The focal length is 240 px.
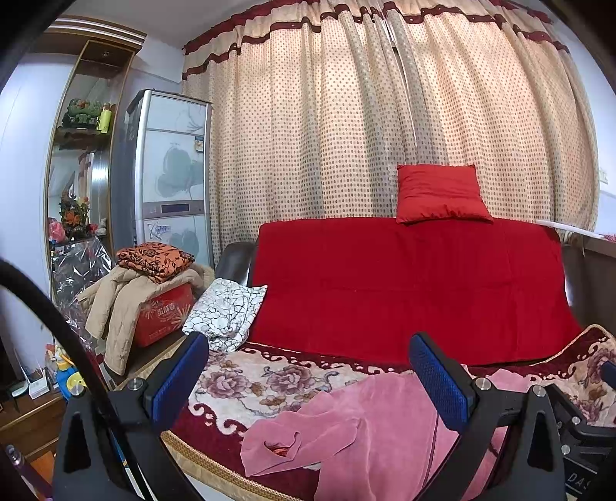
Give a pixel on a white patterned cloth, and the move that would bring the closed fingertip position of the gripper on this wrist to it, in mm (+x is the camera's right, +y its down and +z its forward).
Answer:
(226,312), offset (-311, 150, 740)

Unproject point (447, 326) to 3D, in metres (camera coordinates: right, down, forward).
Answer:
(0.461, 0.202, 0.657)

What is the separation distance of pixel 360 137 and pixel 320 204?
0.406m

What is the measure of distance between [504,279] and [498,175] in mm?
585

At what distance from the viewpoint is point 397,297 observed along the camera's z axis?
2.524 ft

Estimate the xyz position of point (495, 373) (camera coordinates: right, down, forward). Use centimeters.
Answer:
(55.5, 31.9, 47.1)

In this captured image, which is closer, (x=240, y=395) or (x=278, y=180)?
(x=240, y=395)

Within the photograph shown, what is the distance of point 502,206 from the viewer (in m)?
0.833

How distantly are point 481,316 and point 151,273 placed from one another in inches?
44.10

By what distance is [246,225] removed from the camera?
4.373 feet

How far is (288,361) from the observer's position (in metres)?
0.722

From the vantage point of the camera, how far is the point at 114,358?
519mm

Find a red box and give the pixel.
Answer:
(163, 312)

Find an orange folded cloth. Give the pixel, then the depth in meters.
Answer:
[153,260], 0.713 meters

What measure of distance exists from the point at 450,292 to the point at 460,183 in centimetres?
51.9

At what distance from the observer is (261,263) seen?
1.050 m

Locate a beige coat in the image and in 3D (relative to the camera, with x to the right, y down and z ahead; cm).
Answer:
[115,304], at (-62.5, 13.0, 57.5)

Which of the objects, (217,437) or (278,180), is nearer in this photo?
(217,437)

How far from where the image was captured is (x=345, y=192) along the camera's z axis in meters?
1.115

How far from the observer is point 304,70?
100.7 cm

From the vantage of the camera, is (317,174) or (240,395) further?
(317,174)
